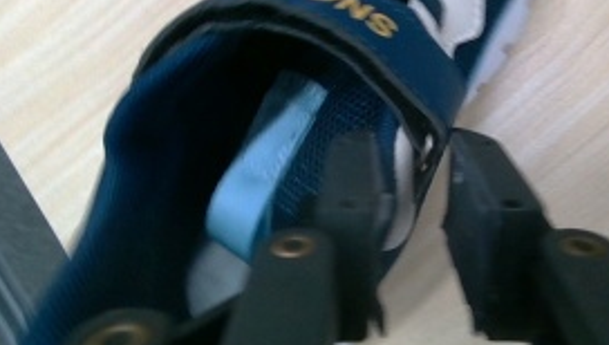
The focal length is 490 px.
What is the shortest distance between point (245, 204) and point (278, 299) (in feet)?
0.196

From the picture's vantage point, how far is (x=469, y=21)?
14.6cm

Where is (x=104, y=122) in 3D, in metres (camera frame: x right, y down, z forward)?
(-0.087, -0.023, 0.225)

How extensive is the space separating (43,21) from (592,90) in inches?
9.41

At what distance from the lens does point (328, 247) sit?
7.2 centimetres

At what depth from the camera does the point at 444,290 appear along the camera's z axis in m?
0.183

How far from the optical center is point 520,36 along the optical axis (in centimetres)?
17.4

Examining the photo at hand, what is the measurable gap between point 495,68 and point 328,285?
139 millimetres

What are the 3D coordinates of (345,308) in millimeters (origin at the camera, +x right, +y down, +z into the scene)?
(7, 21, 77)

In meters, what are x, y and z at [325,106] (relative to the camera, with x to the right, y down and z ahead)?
(0.006, -0.017, 0.123)

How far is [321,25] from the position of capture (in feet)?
0.295

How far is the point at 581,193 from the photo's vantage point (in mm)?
168

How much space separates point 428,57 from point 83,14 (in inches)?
7.24

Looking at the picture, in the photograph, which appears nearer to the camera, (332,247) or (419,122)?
(332,247)

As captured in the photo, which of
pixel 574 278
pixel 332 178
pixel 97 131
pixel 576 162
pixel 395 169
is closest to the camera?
pixel 574 278

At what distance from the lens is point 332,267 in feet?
0.225

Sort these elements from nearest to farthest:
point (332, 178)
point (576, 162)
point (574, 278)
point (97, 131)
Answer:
point (574, 278) → point (332, 178) → point (576, 162) → point (97, 131)

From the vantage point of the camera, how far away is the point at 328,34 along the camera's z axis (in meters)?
0.090

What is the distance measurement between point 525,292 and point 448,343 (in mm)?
116

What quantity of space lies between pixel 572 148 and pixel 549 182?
0.015 meters

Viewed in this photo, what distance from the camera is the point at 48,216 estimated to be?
0.232 m

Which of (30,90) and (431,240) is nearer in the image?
(431,240)

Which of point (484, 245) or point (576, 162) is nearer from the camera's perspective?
point (484, 245)
